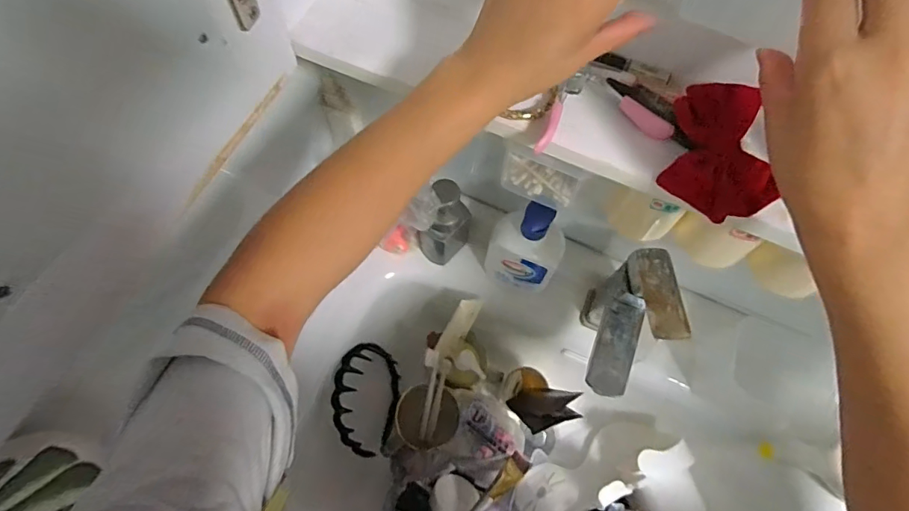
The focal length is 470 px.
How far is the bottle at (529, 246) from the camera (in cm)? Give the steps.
Edges: (541, 203), (513, 284)
True span ≈ 10.5 cm
Span in pixels = √((541 - 513)² + (284 - 203)²) = 86 px
Depth = focal length · true span / span in pixels = 470 · 10.5 / 86 = 57.4 cm
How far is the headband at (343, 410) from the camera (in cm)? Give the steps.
Edges: (373, 343), (360, 457)
True span ≈ 15.7 cm
Span in pixels = √((373 - 360)² + (457 - 343)²) = 115 px
Depth = focal length · true span / span in pixels = 470 · 15.7 / 115 = 64.2 cm
